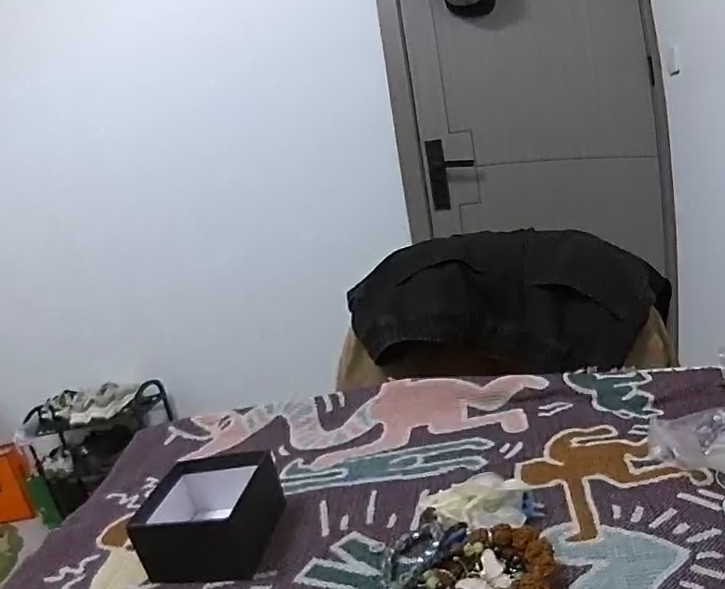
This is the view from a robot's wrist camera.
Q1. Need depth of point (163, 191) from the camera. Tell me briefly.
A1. The depth of point (163, 191) is 197.7 cm.

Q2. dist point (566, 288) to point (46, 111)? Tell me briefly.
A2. The Euclidean distance from point (566, 288) to point (46, 111) measures 208.5 cm.

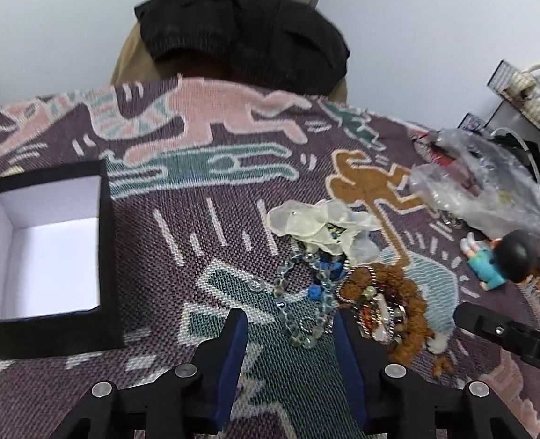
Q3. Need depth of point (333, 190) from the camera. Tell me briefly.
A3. The depth of point (333, 190) is 31.8 cm.

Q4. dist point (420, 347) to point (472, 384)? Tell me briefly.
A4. The Euclidean distance from point (420, 347) to point (472, 384) measures 18.3 cm.

